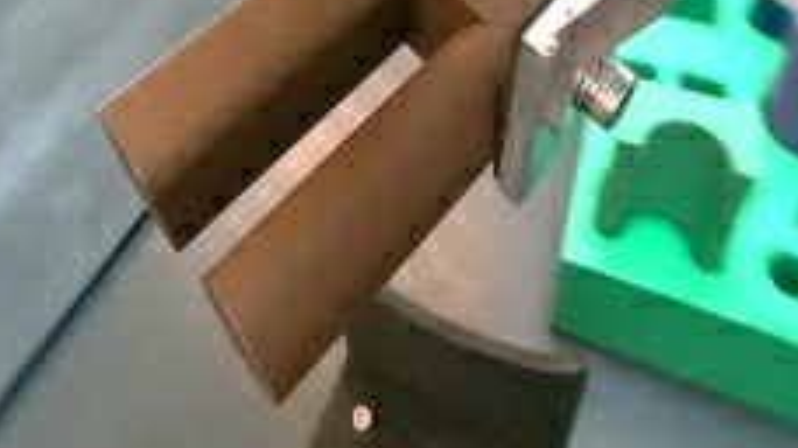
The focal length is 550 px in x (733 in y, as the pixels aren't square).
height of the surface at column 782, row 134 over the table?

Its height is 5.9 cm.

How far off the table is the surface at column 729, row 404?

It's 0.0 cm up.

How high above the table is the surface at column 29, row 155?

Its height is 5.3 cm.

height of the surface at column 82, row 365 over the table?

Its height is 0.0 cm.

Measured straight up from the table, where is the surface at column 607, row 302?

It's 3.2 cm up.

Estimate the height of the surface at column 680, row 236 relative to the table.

It's 5.1 cm up.

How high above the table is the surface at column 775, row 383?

It's 2.3 cm up.

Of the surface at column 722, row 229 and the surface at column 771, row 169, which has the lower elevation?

It's the surface at column 771, row 169.

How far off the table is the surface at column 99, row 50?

Its height is 6.1 cm.

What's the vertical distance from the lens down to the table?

The camera is at 27.7 cm.

